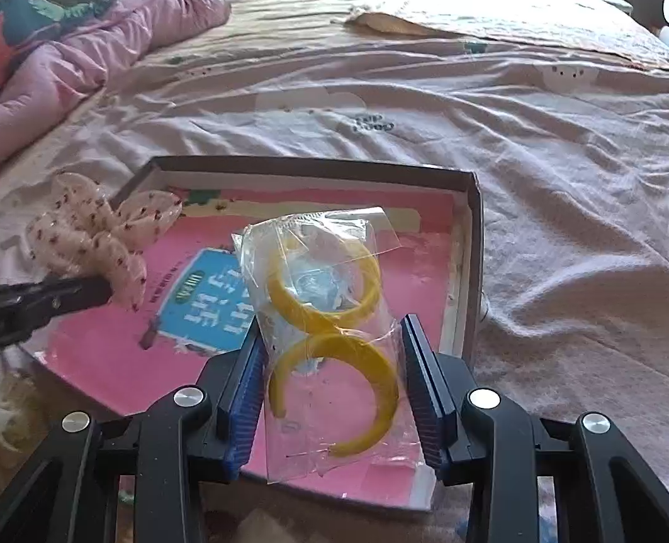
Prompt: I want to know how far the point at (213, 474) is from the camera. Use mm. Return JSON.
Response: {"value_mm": 68}

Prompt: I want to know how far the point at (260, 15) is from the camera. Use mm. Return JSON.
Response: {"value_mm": 979}

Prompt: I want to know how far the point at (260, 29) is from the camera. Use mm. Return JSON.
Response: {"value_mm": 826}

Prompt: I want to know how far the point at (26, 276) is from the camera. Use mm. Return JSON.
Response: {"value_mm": 304}

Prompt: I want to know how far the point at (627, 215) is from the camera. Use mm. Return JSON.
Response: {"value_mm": 246}

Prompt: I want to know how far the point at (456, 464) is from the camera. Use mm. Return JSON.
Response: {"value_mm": 66}

